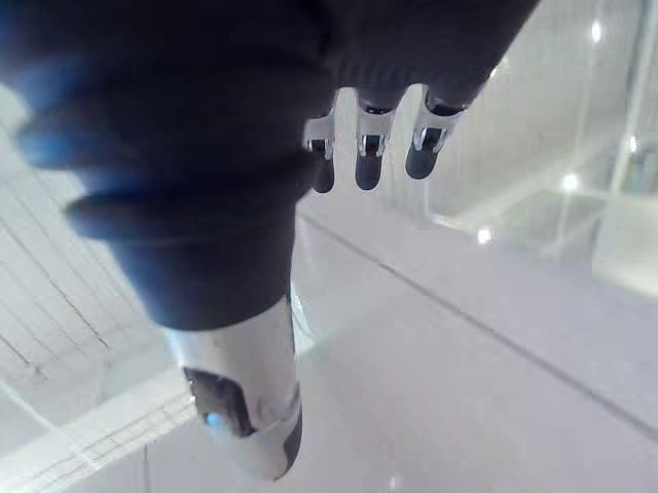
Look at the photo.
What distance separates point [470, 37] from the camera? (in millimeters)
Roughly 68 millimeters from the viewpoint.
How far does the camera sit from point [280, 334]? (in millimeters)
About 86 millimeters.
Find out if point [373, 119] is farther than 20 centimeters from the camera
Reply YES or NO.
NO
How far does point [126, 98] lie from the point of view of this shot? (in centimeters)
The depth is 4.5 centimeters.
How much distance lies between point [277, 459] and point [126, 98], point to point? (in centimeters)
11.2 centimeters
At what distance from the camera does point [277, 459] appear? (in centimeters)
It's about 10.6 centimeters away.
